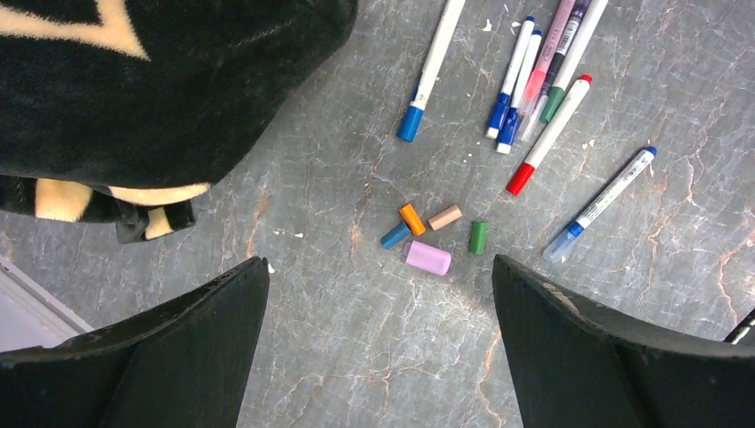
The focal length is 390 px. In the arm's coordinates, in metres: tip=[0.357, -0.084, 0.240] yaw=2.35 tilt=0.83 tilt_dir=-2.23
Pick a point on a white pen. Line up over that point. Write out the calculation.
White pen: pixel (556, 250)
Spot straight below the gripper: (414, 220)
Offset right in the image ~ 0.131 m
Offset up in the image ~ -0.028 m
Image right, in the arm's axes = (cos(yaw), sin(yaw)) = (cos(2.35), sin(2.35)) = (-0.703, 0.711)
Image up, in the arm's axes = (-sin(yaw), cos(yaw)) = (-0.711, -0.703)
Move = offset right * image right + offset up * image up = 0.131 * (-0.703, 0.711) + (-0.028) * (-0.711, -0.703) = (-0.072, 0.113) m
Goal = tip + move = (0.357, -0.084) + (-0.072, 0.113) = (0.285, 0.029) m
Length of the move = sqrt((-0.072)**2 + 0.113**2) = 0.134 m
Lined up to begin with (within 0.02 m)? 0.134 >= 0.02, so no
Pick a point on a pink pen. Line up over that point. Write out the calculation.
Pink pen: pixel (536, 80)
Spot straight below the gripper: (414, 220)
Offset right in the image ~ 0.108 m
Offset up in the image ~ 0.124 m
Image right, in the arm's axes = (cos(yaw), sin(yaw)) = (cos(2.35), sin(2.35)) = (-0.703, 0.711)
Image up, in the arm's axes = (-sin(yaw), cos(yaw)) = (-0.711, -0.703)
Move = offset right * image right + offset up * image up = 0.108 * (-0.703, 0.711) + 0.124 * (-0.711, -0.703) = (-0.164, -0.010) m
Goal = tip + move = (0.357, -0.084) + (-0.164, -0.010) = (0.193, -0.094) m
Length of the move = sqrt((-0.164)**2 + (-0.010)**2) = 0.164 m
Lined up to begin with (within 0.02 m)? 0.164 >= 0.02, so no
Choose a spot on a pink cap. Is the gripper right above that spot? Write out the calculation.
Pink cap: pixel (426, 258)
Spot straight below the gripper: (414, 220)
Offset right in the image ~ 0.011 m
Offset up in the image ~ -0.035 m
Image right, in the arm's axes = (cos(yaw), sin(yaw)) = (cos(2.35), sin(2.35)) = (-0.703, 0.711)
Image up, in the arm's axes = (-sin(yaw), cos(yaw)) = (-0.711, -0.703)
Move = offset right * image right + offset up * image up = 0.011 * (-0.703, 0.711) + (-0.035) * (-0.711, -0.703) = (0.017, 0.032) m
Goal = tip + move = (0.357, -0.084) + (0.017, 0.032) = (0.374, -0.052) m
Length of the move = sqrt(0.017**2 + 0.032**2) = 0.036 m
Lined up (within 0.02 m)? 0.036 >= 0.02, so no
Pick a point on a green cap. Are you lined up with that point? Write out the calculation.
Green cap: pixel (478, 238)
Spot straight below the gripper: (414, 220)
Offset right in the image ~ 0.060 m
Offset up in the image ~ -0.017 m
Image right, in the arm's axes = (cos(yaw), sin(yaw)) = (cos(2.35), sin(2.35)) = (-0.703, 0.711)
Image up, in the arm's axes = (-sin(yaw), cos(yaw)) = (-0.711, -0.703)
Move = offset right * image right + offset up * image up = 0.060 * (-0.703, 0.711) + (-0.017) * (-0.711, -0.703) = (-0.030, 0.055) m
Goal = tip + move = (0.357, -0.084) + (-0.030, 0.055) = (0.327, -0.029) m
Length of the move = sqrt((-0.030)**2 + 0.055**2) = 0.063 m
Lined up (within 0.02 m)? 0.063 >= 0.02, so no
